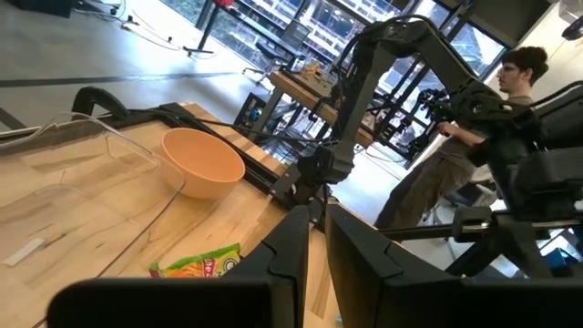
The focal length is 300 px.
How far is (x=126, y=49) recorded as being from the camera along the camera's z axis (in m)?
3.127

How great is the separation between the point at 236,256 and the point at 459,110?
0.370m

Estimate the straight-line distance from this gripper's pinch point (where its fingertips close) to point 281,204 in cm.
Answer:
55.3

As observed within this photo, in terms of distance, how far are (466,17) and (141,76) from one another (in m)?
4.042

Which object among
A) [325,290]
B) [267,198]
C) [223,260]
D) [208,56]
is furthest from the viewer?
[208,56]

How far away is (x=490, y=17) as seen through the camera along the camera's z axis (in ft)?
12.529

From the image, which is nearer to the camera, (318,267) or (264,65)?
(318,267)

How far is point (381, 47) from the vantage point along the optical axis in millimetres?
542

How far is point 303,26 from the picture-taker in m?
4.064

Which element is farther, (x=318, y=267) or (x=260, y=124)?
(x=260, y=124)

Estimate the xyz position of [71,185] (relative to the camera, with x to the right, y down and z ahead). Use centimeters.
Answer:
(-30.7, 2.5, 40.5)

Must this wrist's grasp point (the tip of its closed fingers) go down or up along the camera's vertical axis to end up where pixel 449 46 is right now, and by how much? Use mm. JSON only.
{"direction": "up", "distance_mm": 208}

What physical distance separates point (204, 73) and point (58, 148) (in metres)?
3.716

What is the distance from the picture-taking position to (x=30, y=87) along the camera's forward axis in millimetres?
1860

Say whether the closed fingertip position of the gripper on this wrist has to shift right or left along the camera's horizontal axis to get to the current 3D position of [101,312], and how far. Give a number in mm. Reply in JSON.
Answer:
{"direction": "left", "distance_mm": 33}

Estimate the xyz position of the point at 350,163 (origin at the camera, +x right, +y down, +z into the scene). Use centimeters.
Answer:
(11.5, -0.7, 60.1)

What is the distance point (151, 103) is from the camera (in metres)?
2.510

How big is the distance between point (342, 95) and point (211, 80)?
346.7 centimetres

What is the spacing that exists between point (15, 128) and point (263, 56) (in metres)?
3.337

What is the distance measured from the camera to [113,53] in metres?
2.905

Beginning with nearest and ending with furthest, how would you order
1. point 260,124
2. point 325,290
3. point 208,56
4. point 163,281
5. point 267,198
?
point 163,281
point 325,290
point 267,198
point 260,124
point 208,56

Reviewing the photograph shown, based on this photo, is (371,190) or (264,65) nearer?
(371,190)

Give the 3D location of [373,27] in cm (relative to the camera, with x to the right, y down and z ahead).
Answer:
(15.0, -25.9, 54.7)

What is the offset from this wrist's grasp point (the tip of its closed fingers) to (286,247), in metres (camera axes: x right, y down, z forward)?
(-0.012, 0.000, -0.038)

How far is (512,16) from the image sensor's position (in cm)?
374.7

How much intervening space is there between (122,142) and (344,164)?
422 mm

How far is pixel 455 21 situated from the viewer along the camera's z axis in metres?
3.750
